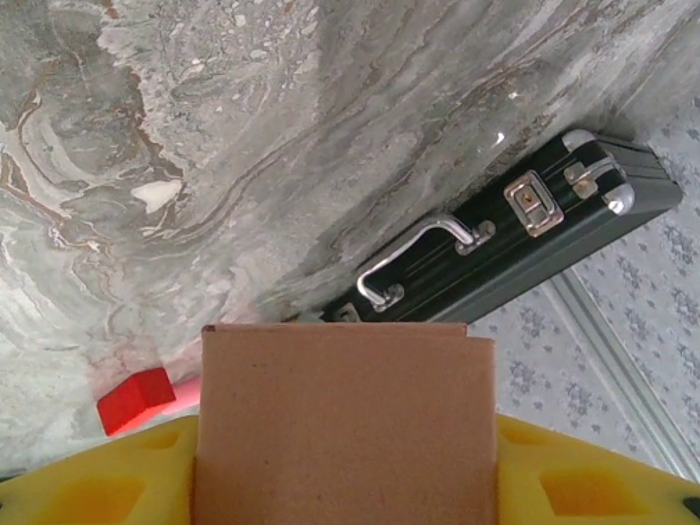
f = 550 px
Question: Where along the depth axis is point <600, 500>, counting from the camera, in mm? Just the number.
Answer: 73

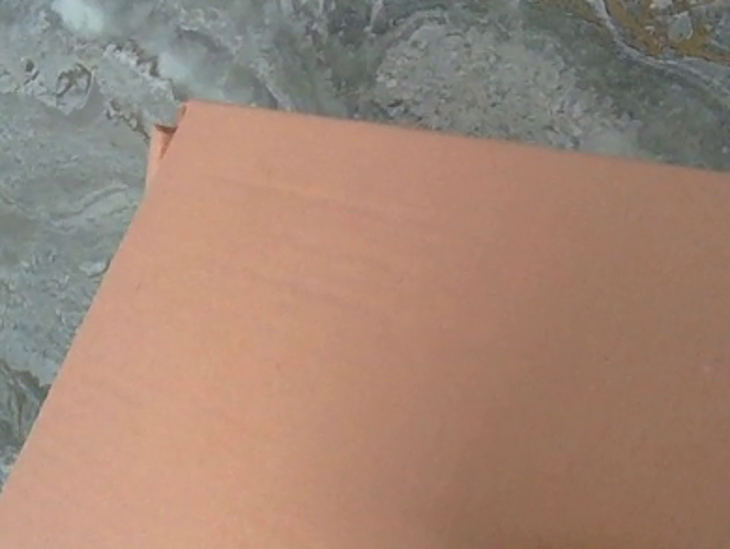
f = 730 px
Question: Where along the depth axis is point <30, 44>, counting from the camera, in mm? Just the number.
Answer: 285

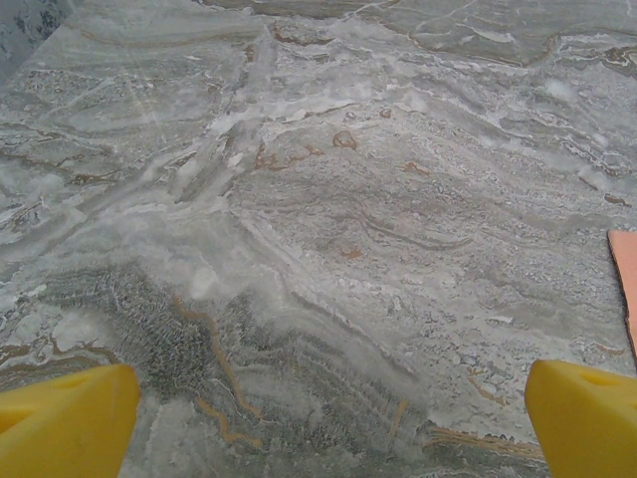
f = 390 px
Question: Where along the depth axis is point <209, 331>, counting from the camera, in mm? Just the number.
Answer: 156

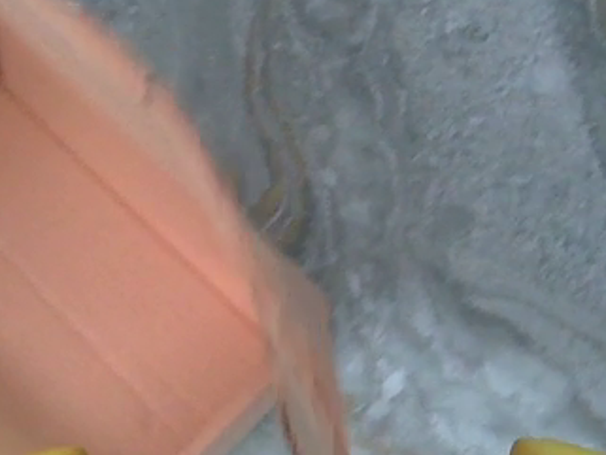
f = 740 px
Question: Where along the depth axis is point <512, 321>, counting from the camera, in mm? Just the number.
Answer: 216

